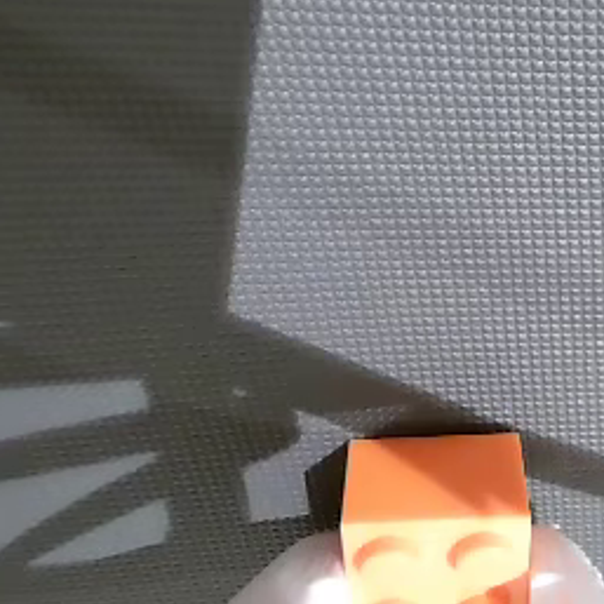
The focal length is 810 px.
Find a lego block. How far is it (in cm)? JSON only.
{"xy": [435, 532], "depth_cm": 8.9}
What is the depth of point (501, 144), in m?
0.08
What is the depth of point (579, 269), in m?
0.09
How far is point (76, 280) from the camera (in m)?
0.08
